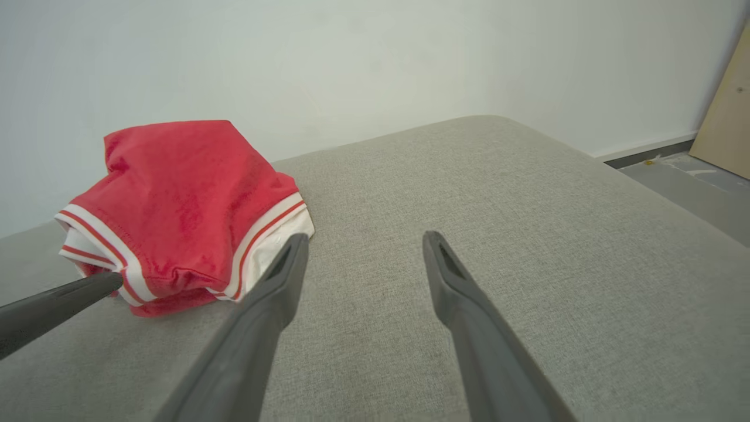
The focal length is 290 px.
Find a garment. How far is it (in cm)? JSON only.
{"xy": [191, 214], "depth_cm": 22.5}
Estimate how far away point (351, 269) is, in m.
0.246
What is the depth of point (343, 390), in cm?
17.9
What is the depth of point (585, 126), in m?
0.796
